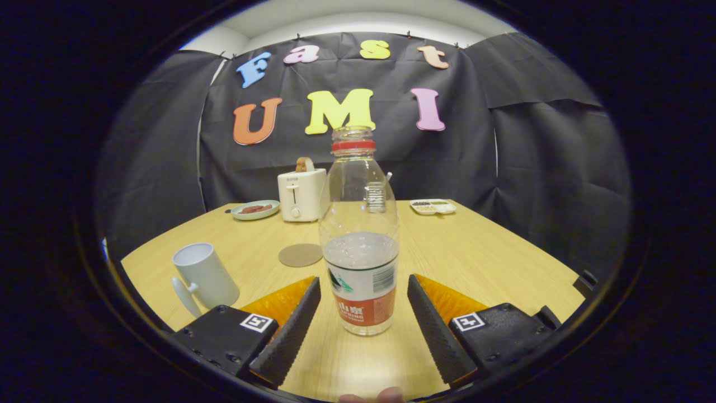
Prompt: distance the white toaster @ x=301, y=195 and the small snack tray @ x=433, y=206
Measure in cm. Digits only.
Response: 45

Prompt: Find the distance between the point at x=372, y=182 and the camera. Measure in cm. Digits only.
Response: 13

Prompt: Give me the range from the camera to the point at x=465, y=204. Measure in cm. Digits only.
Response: 87

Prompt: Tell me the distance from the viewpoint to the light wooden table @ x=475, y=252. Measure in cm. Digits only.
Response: 34

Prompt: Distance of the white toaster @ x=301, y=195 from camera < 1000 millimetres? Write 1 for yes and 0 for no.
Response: 1

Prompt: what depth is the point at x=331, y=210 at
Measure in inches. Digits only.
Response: 5

